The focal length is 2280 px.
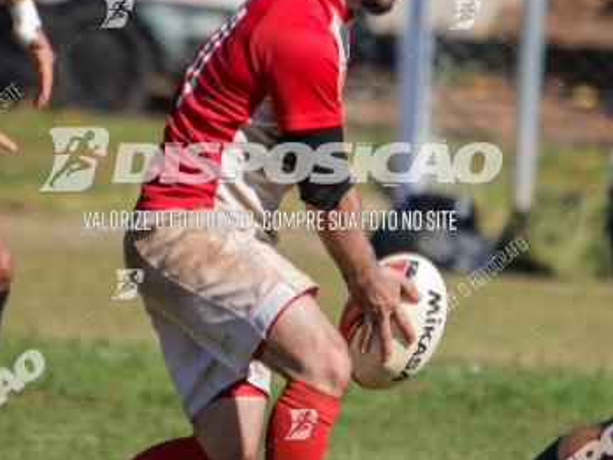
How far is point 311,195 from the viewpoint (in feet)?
17.9

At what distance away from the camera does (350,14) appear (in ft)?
18.7

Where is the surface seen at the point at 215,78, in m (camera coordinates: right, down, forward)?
(-0.23, -0.38, 5.69)

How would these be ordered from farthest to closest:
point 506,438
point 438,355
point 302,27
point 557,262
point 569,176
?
1. point 569,176
2. point 557,262
3. point 438,355
4. point 506,438
5. point 302,27

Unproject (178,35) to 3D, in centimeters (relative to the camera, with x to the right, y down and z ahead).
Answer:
(-100, -151, 1768)

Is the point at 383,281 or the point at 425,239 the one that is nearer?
the point at 383,281

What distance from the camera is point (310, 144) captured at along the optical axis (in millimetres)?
5486

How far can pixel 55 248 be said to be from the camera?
13.7 m

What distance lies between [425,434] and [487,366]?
1.54 m

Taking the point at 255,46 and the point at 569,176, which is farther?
the point at 569,176

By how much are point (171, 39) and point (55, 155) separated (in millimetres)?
3193

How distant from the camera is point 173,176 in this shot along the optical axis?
18.9ft

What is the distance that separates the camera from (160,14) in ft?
58.6

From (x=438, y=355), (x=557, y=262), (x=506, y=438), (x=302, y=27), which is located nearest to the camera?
(x=302, y=27)

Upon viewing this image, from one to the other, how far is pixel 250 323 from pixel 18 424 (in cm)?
359

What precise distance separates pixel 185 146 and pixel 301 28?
0.49m

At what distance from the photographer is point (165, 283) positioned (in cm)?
569

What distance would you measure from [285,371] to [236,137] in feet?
1.97

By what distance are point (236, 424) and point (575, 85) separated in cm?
1198

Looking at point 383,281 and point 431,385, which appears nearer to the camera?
point 383,281

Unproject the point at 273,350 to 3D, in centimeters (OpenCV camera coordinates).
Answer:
(-8, 30, 560)

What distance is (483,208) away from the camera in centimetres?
1497

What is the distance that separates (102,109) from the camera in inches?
638
